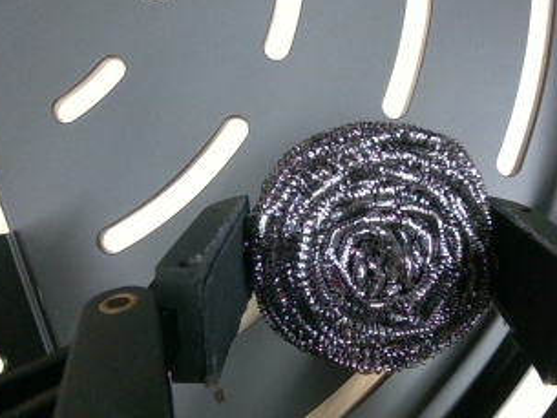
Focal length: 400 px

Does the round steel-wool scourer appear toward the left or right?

right

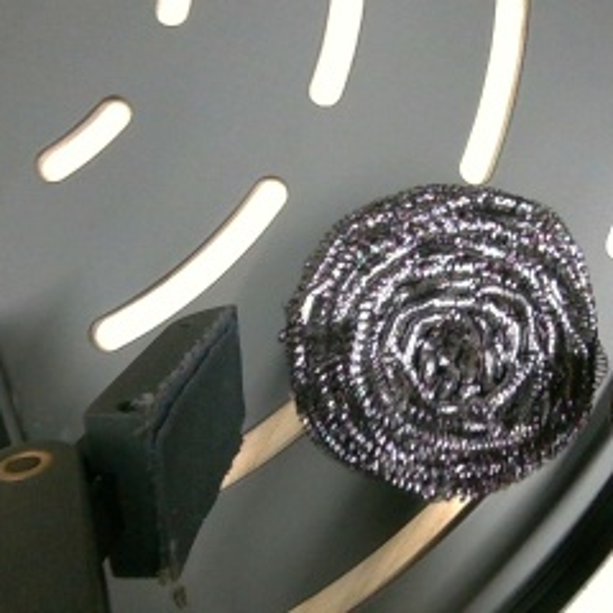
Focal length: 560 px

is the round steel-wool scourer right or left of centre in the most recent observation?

right

